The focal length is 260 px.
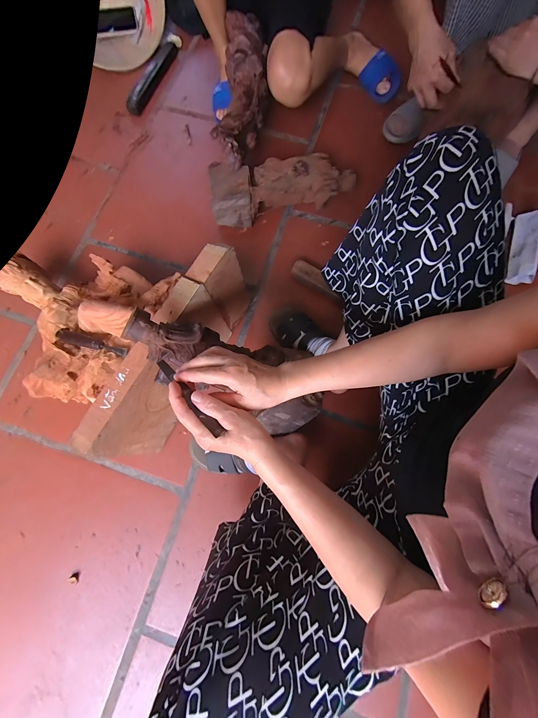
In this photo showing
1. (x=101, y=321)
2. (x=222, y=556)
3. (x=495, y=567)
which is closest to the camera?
(x=495, y=567)

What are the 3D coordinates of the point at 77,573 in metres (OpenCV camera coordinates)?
(-0.400, 0.446, 0.550)

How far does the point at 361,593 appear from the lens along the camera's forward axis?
271 millimetres

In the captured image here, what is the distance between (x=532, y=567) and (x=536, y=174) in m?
1.100

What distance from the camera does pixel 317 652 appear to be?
0.953 ft

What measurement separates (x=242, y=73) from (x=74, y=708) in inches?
58.78

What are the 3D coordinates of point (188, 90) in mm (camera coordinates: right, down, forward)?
(-268, -898, 882)

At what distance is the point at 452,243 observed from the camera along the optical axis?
0.309 metres

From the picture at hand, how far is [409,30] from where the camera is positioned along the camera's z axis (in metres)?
0.550

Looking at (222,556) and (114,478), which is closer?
(222,556)

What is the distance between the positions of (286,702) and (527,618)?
27.8 cm

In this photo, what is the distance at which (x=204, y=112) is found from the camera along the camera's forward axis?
34.38 inches

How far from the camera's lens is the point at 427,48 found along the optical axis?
1.735 ft

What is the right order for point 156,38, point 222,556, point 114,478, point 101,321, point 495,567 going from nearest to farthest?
point 495,567 → point 222,556 → point 101,321 → point 114,478 → point 156,38

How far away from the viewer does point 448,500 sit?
198 millimetres

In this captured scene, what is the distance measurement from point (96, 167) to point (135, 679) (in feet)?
4.144

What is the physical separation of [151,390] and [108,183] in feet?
2.361

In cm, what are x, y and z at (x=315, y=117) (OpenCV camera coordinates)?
(15.8, -81.3, 89.1)

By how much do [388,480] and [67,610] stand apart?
69.0cm

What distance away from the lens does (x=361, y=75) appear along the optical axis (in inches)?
33.17

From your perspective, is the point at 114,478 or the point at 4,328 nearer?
the point at 114,478

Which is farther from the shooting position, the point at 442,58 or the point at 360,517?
the point at 442,58

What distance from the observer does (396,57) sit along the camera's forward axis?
2.657ft
